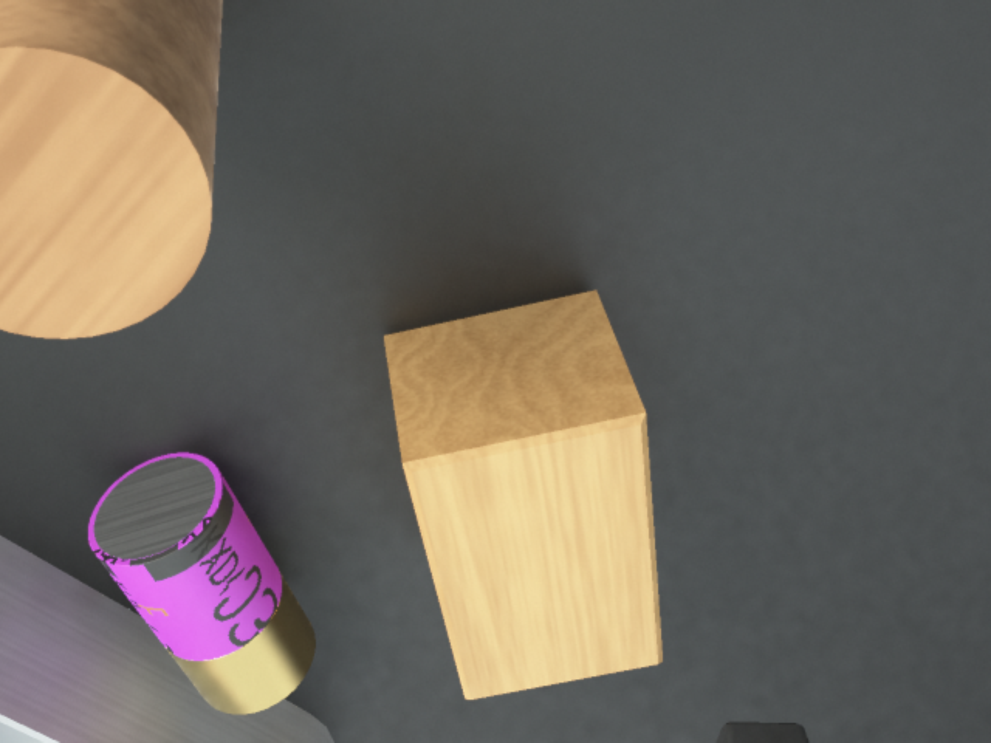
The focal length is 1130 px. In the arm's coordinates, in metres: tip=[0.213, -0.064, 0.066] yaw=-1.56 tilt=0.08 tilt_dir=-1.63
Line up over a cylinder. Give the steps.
Cylinder: at (53, 160)
Spot straight below the gripper: (300, 179)
Offset right in the picture ≈ -0.030 m
Offset up in the picture ≈ 0.049 m
Picture right, in the arm's axes = (cos(yaw), sin(yaw)) = (cos(-1.56), sin(-1.56)) = (0.011, -1.000)
Picture up, in the arm's axes = (-sin(yaw), cos(yaw)) = (1.000, 0.011)
Move = offset right * picture right + offset up * picture up = -0.030 * (0.011, -1.000) + 0.049 * (1.000, 0.011) = (0.049, 0.031) m
New position = tip + move = (0.213, -0.064) + (0.049, 0.031) = (0.262, -0.033) m
Length of the move = sqrt(0.049^2 + 0.031^2) = 0.058 m
Lined up to begin with (within 0.02 m)? 0.058 >= 0.02, so no
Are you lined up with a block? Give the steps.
Block: at (531, 493)
Spot straight below the gripper: (300, 179)
Offset right in the picture ≈ 0.044 m
Offset up in the picture ≈ -0.046 m
Picture right, in the arm's axes = (cos(yaw), sin(yaw)) = (cos(-1.56), sin(-1.56)) = (0.011, -1.000)
Picture up, in the arm's axes = (-sin(yaw), cos(yaw)) = (1.000, 0.011)
Move = offset right * picture right + offset up * picture up = 0.044 * (0.011, -1.000) + (-0.046) * (1.000, 0.011) = (-0.046, -0.045) m
New position = tip + move = (0.213, -0.064) + (-0.046, -0.045) = (0.167, -0.109) m
Length of the move = sqrt((-0.046)^2 + (-0.045)^2) = 0.064 m
Lined up (within 0.02 m)? 0.064 >= 0.02, so no
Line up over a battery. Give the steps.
Battery: at (203, 582)
Spot straight below the gripper: (300, 179)
Offset right in the picture ≈ -0.024 m
Offset up in the picture ≈ -0.083 m
Picture right, in the arm's axes = (cos(yaw), sin(yaw)) = (cos(-1.56), sin(-1.56)) = (0.011, -1.000)
Picture up, in the arm's axes = (-sin(yaw), cos(yaw)) = (1.000, 0.011)
Move = offset right * picture right + offset up * picture up = -0.024 * (0.011, -1.000) + (-0.083) * (1.000, 0.011) = (-0.083, 0.023) m
New position = tip + move = (0.213, -0.064) + (-0.083, 0.023) = (0.130, -0.041) m
Length of the move = sqrt((-0.083)^2 + 0.023^2) = 0.086 m
Lined up to begin with (within 0.02 m)? 0.086 >= 0.02, so no
